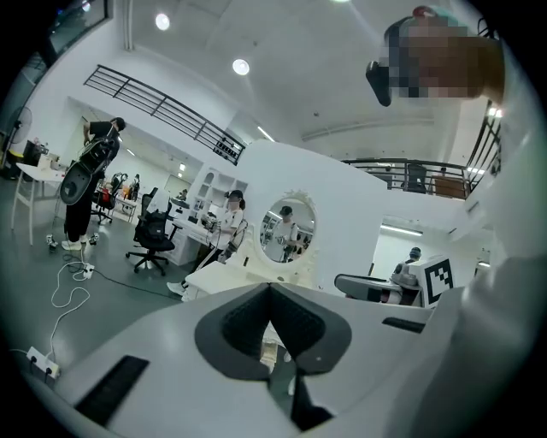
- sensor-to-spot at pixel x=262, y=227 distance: 1.1 metres
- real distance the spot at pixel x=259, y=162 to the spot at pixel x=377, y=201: 2.4 metres
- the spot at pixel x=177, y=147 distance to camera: 2.9 metres
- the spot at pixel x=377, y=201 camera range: 1.1 metres
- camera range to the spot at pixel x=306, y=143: 5.7 metres
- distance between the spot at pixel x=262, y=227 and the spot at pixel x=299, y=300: 1.0 metres
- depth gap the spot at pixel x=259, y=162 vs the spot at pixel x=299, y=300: 2.7 metres
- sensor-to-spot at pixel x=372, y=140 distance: 4.0 metres
